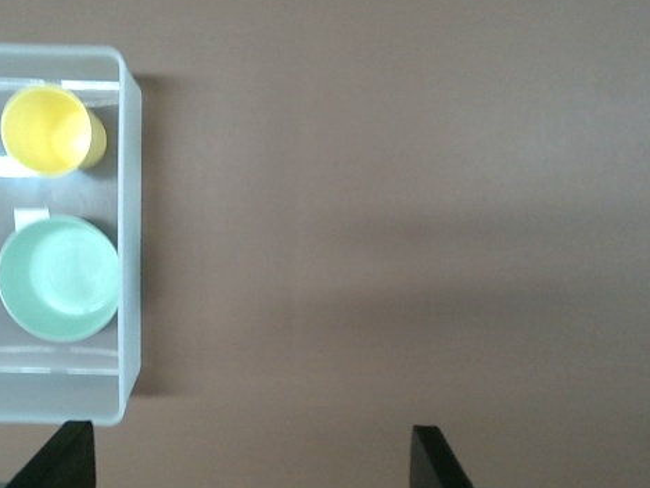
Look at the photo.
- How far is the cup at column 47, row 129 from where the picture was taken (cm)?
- 50.1 cm
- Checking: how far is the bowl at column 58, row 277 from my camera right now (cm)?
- 53.3 cm
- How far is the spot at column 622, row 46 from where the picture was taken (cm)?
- 57.5 cm
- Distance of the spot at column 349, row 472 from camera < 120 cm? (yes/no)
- yes
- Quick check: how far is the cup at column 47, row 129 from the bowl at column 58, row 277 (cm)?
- 14.9 cm
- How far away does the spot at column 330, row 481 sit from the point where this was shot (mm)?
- 585 mm
